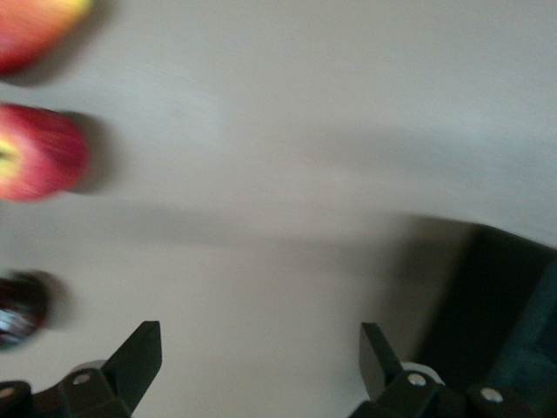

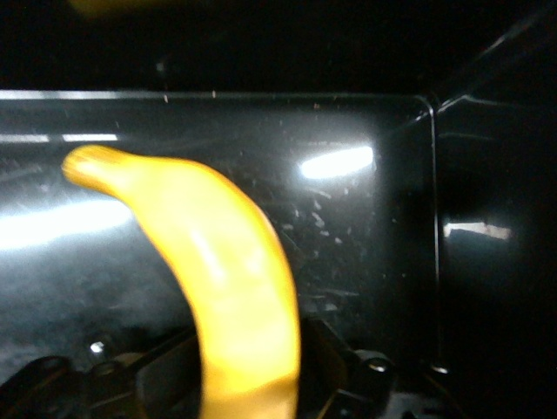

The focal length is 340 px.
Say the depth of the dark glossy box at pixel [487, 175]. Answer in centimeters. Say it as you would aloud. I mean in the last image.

thirteen centimetres

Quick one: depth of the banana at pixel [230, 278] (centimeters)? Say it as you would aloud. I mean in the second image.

twelve centimetres

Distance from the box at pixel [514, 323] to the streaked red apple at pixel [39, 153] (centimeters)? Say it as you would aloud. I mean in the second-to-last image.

thirty-three centimetres

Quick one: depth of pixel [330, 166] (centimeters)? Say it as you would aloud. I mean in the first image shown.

twenty-eight centimetres

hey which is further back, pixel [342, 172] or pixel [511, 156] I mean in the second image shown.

pixel [342, 172]

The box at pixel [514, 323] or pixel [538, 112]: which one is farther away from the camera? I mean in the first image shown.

pixel [538, 112]

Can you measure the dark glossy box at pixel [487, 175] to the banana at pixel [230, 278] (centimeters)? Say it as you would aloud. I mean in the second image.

eleven centimetres

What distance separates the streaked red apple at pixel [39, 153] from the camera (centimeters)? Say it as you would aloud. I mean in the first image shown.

twenty-three centimetres

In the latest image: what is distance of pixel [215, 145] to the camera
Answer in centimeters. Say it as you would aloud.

fourteen centimetres

